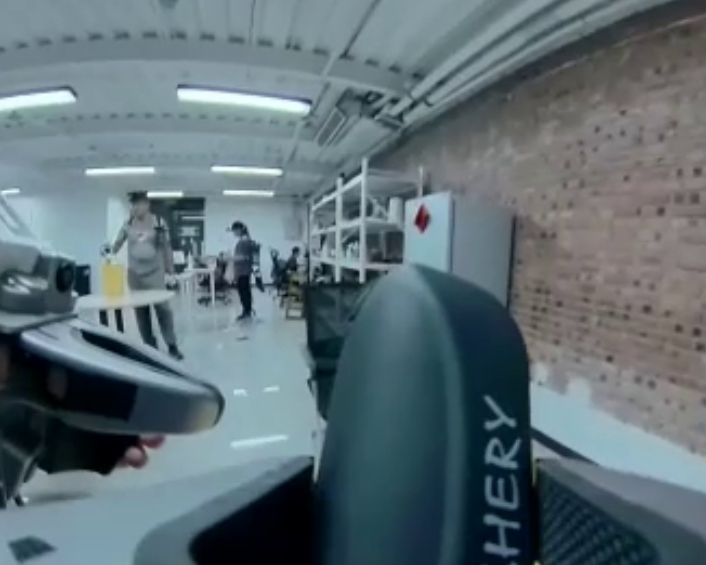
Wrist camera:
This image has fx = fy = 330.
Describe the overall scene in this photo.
The photo shows a bright indoor workspace with a glossy pale floor, a white ceiling and a brick wall on the right. A few people are in the background near tables and chairs. Dark gripper parts fill much of the foreground, one of them with pale lettering.
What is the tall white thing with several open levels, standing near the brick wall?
It is a white shelving unit.
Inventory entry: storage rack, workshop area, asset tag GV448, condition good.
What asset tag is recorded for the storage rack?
Asset tag GV448
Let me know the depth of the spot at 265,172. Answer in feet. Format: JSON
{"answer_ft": 15.7}
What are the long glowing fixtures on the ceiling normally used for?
They are used to light up the room.
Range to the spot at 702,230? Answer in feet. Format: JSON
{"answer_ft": 2.8}
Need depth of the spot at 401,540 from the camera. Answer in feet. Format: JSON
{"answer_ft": 0.2}
